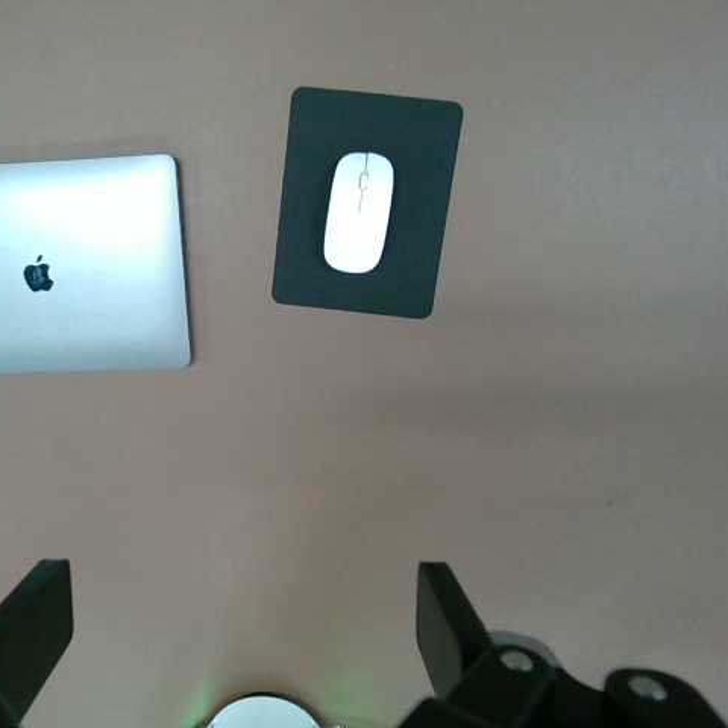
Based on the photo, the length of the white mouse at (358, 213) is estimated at 4.4 inches.
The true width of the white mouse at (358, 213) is 2.2 inches.
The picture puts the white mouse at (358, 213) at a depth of 22.0 inches.
